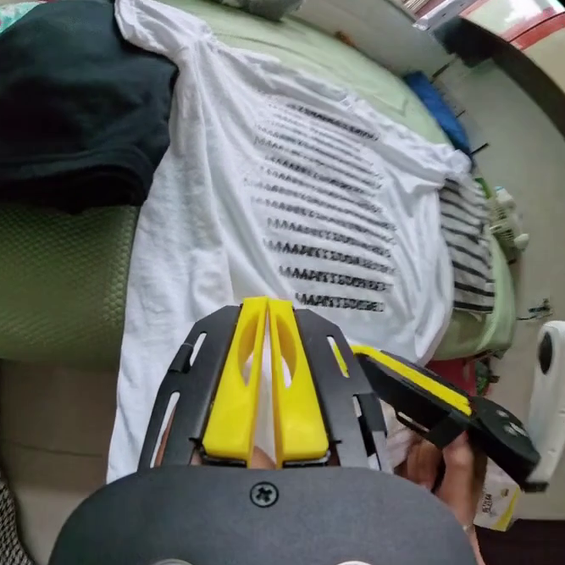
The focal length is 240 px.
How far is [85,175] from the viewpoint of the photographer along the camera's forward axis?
0.15 m

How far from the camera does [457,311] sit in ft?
1.62

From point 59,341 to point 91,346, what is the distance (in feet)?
0.14

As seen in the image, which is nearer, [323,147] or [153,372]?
[153,372]

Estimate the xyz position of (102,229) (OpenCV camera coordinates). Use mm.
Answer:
(-212, -69, 231)

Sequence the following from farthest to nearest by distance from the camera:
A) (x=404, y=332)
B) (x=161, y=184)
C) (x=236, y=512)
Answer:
(x=404, y=332), (x=161, y=184), (x=236, y=512)

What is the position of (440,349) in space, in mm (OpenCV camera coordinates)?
(403, 157, 512)

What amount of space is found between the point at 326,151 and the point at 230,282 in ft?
1.12

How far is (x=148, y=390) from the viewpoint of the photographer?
0.20 meters

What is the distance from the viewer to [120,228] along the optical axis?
0.794 ft

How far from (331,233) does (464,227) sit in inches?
16.48

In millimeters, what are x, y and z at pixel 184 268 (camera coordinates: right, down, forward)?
(-111, -17, 256)

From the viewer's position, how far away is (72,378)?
1.786ft

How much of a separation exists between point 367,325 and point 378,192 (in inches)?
11.21

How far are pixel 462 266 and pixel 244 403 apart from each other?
0.60 metres

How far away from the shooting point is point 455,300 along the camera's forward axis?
1.531 feet

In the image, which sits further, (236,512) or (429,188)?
(429,188)

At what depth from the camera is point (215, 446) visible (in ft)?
0.18

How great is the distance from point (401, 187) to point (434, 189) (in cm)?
10.9

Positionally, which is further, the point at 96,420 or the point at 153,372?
the point at 96,420

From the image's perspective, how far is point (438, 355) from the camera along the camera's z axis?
523 mm

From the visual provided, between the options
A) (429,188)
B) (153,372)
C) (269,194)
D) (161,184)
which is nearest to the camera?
(153,372)

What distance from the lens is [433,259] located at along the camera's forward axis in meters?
0.44
